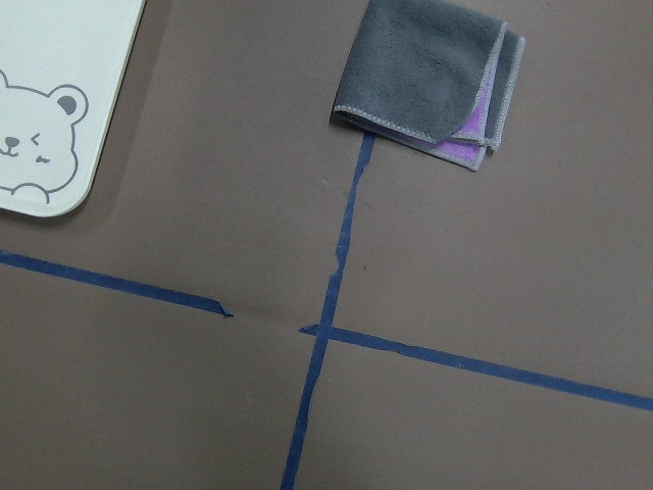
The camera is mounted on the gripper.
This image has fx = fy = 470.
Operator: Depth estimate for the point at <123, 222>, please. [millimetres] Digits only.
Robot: 379
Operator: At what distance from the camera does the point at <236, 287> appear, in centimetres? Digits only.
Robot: 38
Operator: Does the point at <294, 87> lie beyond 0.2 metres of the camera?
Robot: Yes.
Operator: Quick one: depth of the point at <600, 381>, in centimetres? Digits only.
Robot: 38
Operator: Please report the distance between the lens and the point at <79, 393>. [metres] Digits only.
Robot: 0.37
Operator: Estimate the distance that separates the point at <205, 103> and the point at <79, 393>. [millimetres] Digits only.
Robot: 251
